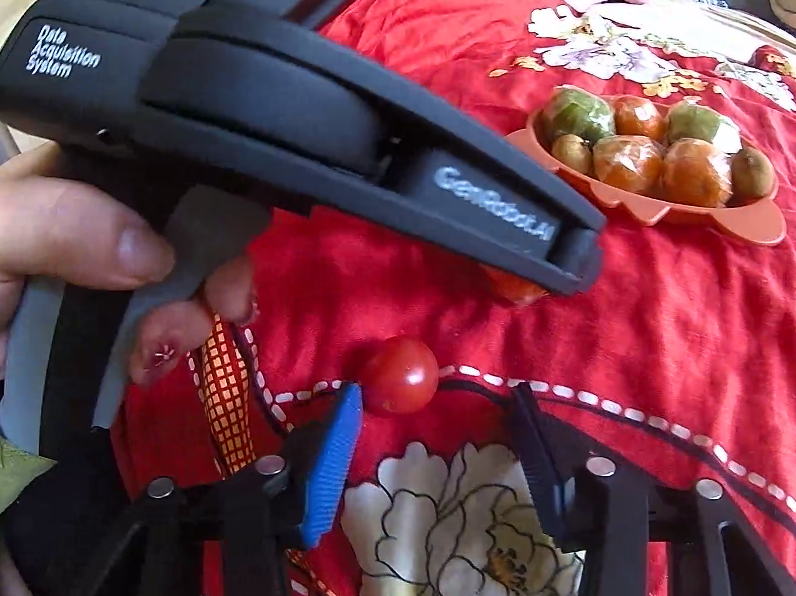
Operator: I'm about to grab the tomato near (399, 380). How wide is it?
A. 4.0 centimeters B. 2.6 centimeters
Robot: B
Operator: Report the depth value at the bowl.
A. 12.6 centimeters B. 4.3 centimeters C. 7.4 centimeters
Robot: A
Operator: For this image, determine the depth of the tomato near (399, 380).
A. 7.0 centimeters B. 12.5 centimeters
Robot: B
